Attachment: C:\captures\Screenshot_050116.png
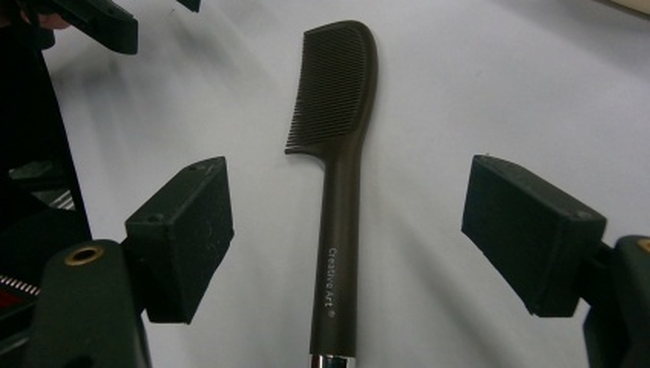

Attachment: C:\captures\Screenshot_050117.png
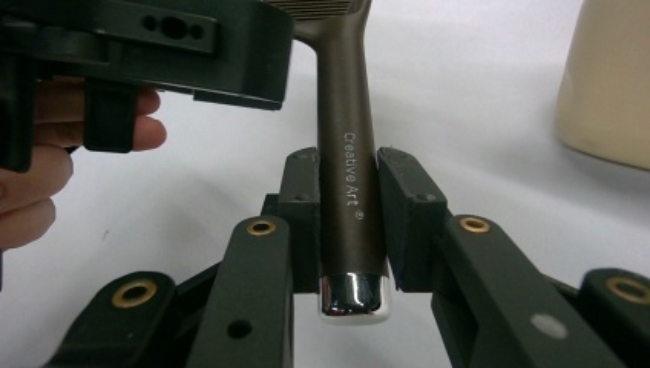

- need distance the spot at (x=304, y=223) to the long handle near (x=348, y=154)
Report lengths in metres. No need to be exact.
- About 0.03m, straight-line.
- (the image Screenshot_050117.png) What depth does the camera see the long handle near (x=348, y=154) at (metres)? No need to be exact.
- Somewhere near 0.10m.
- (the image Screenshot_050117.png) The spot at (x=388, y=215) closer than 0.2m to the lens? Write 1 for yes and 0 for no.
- 1
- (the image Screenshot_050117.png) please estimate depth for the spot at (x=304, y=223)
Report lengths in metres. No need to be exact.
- The depth is 0.07m.
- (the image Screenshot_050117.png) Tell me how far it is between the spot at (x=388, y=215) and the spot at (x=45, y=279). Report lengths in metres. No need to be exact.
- My estimate is 0.28m.
